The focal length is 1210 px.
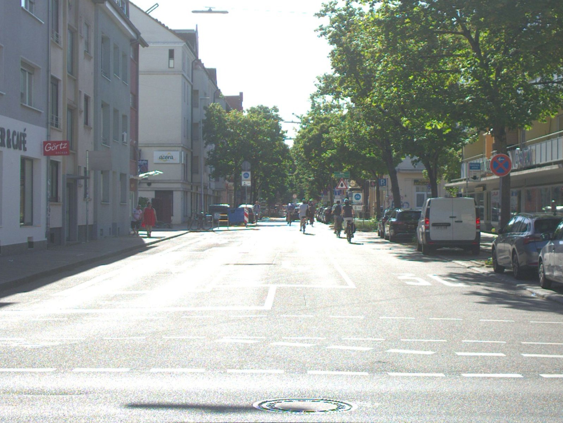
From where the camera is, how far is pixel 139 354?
1255 cm

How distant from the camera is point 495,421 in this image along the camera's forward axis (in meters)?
8.47

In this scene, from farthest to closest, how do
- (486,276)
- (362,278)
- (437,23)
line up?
(437,23), (486,276), (362,278)

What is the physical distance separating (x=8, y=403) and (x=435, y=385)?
358 centimetres

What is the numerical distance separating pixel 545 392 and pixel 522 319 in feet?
25.3

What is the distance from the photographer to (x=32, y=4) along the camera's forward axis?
115 ft

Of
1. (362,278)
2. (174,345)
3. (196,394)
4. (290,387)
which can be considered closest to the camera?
(196,394)

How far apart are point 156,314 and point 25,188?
17.9 metres

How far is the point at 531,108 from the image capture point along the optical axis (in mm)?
31650

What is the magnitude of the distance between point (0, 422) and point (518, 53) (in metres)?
25.6

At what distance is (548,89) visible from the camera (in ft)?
108

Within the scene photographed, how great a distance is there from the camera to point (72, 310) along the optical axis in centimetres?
1858

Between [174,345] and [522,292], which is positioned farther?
[522,292]

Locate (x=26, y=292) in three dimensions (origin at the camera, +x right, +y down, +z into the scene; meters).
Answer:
(-5.06, 1.59, 23.86)

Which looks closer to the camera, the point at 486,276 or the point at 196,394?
the point at 196,394

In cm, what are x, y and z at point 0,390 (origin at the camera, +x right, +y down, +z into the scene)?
(-227, 144, 975)

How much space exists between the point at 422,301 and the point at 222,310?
3.93 meters

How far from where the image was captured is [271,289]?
72.4ft

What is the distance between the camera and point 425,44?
36.3 metres

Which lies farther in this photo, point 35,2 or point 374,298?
point 35,2

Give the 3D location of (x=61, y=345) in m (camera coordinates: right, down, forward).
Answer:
(-2.46, 1.48, 13.43)

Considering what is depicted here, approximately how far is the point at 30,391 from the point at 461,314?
32.0 feet

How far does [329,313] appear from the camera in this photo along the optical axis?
1781 cm
